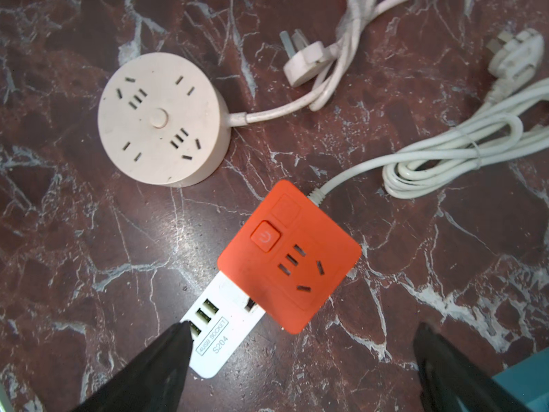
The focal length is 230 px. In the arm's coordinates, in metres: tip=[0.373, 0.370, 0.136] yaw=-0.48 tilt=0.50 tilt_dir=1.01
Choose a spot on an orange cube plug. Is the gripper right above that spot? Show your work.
Orange cube plug: at (288, 256)
Going straight down, the gripper lands at: (297, 304)
Gap right in the picture ≈ -0.005 m
Gap up in the picture ≈ 0.025 m
Picture right, in the arm's axes = (cos(yaw), sin(yaw)) = (cos(-0.48), sin(-0.48)) = (0.887, -0.462)
Picture up, in the arm's axes = (-sin(yaw), cos(yaw)) = (0.462, 0.887)
Move = gap right × picture right + gap up × picture up = -0.005 × (0.887, -0.462) + 0.025 × (0.462, 0.887) = (0.007, 0.024) m
Target = tip + move = (0.373, 0.370) + (0.007, 0.024) = (0.380, 0.394) m
Length of the move = √(0.007² + 0.024²) = 0.025 m
Lined up (within 0.02 m)? 0.025 ≥ 0.02, so no
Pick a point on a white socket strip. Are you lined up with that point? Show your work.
White socket strip: at (217, 328)
Going straight down, the gripper lands at: (297, 304)
Gap right in the picture ≈ -0.063 m
Gap up in the picture ≈ -0.042 m
Picture right, in the arm's axes = (cos(yaw), sin(yaw)) = (cos(-0.48), sin(-0.48)) = (0.887, -0.462)
Picture up, in the arm's axes = (-sin(yaw), cos(yaw)) = (0.462, 0.887)
Move = gap right × picture right + gap up × picture up = -0.063 × (0.887, -0.462) + (-0.042) × (0.462, 0.887) = (-0.075, -0.008) m
Target = tip + move = (0.373, 0.370) + (-0.075, -0.008) = (0.298, 0.362) m
Length of the move = √((-0.075)² + (-0.008)²) = 0.075 m
Lined up (within 0.02 m)? 0.075 ≥ 0.02, so no
